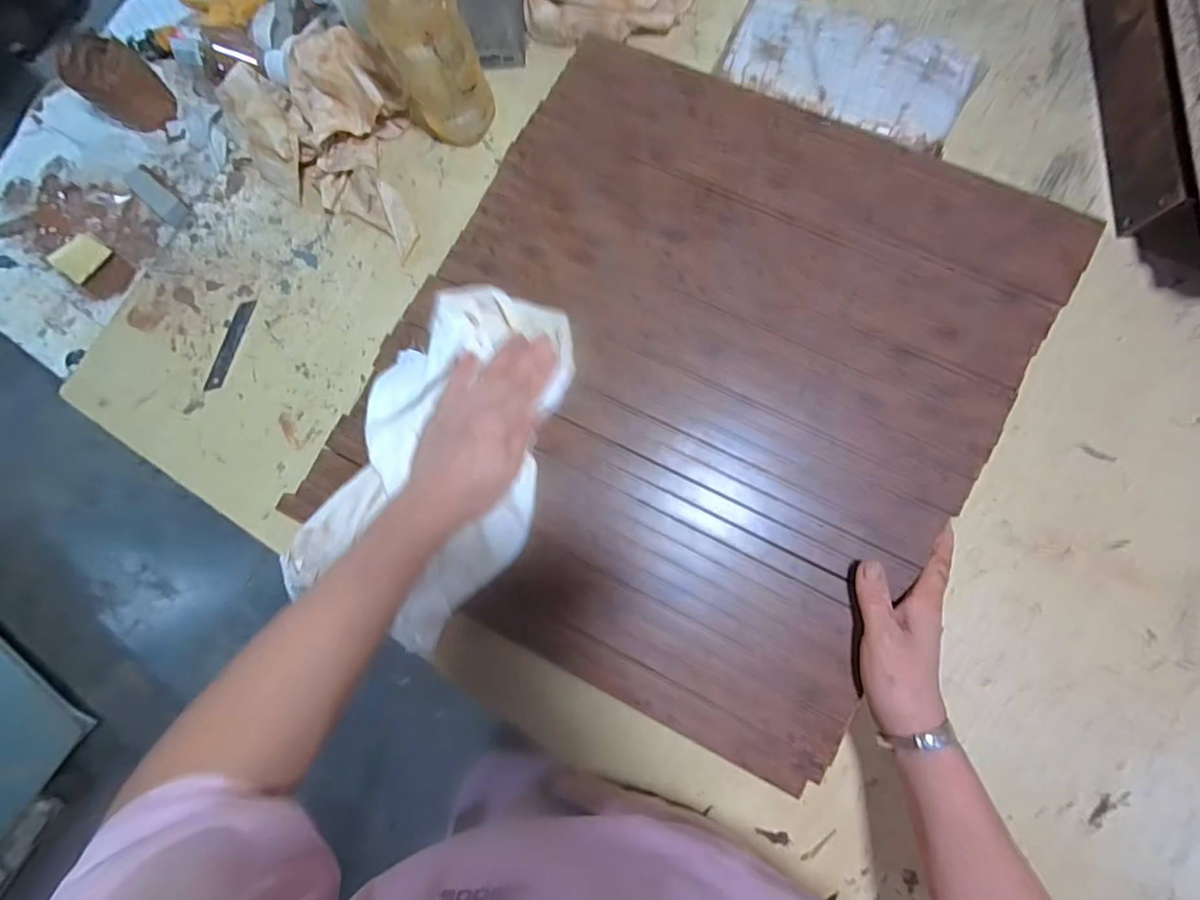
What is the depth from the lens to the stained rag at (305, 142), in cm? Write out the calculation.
Edge pixels: (281, 49), (405, 260)
True size across the line of sight: about 24.1 cm
Size in pixels = sqrt((405 - 281)^2 + (260 - 49)^2) = 245 px
Focal length: about 510 px
Depth = focal length * true size / size in pixels = 510 * 24.1 / 245 = 50.2 cm
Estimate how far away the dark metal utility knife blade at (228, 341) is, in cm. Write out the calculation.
Edge pixels: (248, 300), (211, 390)
True size across the line of sight: about 10.0 cm
Size in pixels = sqrt((248 - 211)^2 + (390 - 300)^2) = 97 px
Depth = focal length * true size / size in pixels = 510 * 10.0 / 97 = 52.6 cm
